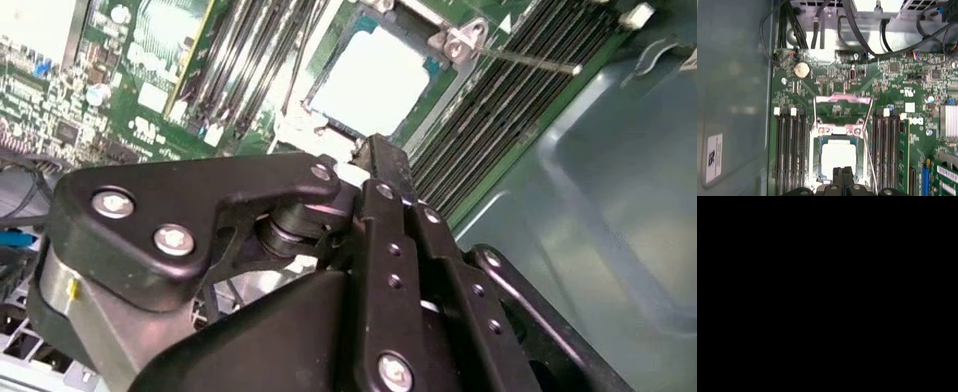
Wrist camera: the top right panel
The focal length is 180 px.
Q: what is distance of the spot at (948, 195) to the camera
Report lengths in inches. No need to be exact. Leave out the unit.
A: 7
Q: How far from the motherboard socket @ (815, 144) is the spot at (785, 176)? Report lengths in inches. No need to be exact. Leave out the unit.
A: 2
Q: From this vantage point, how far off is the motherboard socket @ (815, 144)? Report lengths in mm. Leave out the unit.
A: 234
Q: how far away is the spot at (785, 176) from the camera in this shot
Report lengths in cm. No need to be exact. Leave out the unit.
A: 23
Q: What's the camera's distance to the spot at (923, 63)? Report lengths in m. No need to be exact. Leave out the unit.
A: 0.23
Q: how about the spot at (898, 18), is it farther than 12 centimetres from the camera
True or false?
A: True.
